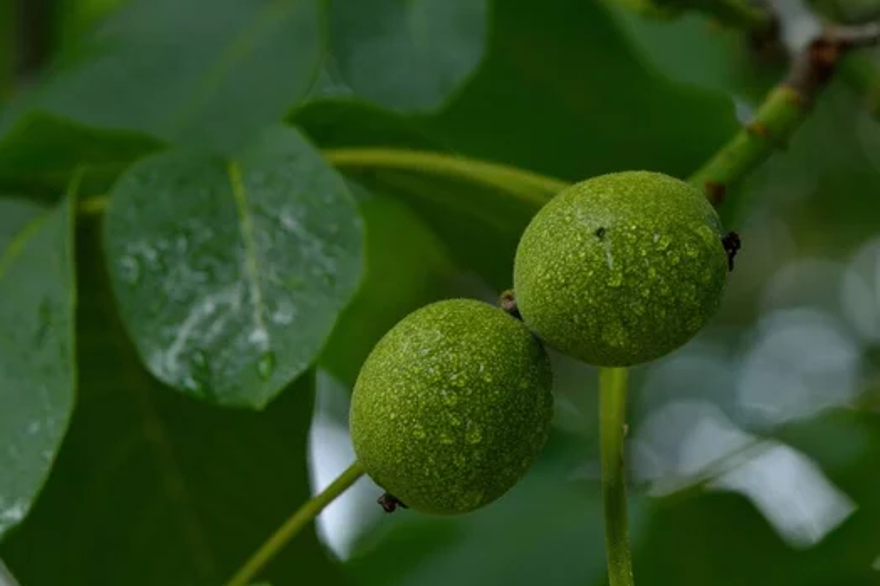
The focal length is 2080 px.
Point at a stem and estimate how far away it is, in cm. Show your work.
Position in the image: (452, 170)
Opposite edges: (324, 151), (565, 187)
Apparent size = sqrt((565 - 324)**2 + (187 - 151)**2) = 244 px
Physical size ~ 5.7 cm
Depth = focal length * physical size / apparent size = 2080 * 5.7 / 244 = 48.6 cm
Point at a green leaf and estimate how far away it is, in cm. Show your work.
Position in the image: (234, 266)
Opposite edges: (187, 390), (284, 128)
Apparent size = sqrt((284 - 187)**2 + (390 - 128)**2) = 279 px
Physical size ~ 6.1 cm
Depth = focal length * physical size / apparent size = 2080 * 6.1 / 279 = 45.5 cm
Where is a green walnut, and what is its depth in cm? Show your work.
Position in the image: (452, 407)
Opposite edges: (398, 499), (504, 313)
Apparent size = sqrt((504 - 398)**2 + (499 - 313)**2) = 214 px
Physical size ~ 4.1 cm
Depth = focal length * physical size / apparent size = 2080 * 4.1 / 214 = 39.9 cm
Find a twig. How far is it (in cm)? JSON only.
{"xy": [293, 528], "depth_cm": 45.0}
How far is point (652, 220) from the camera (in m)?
0.394
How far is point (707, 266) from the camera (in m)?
0.396
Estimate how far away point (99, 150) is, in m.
0.558
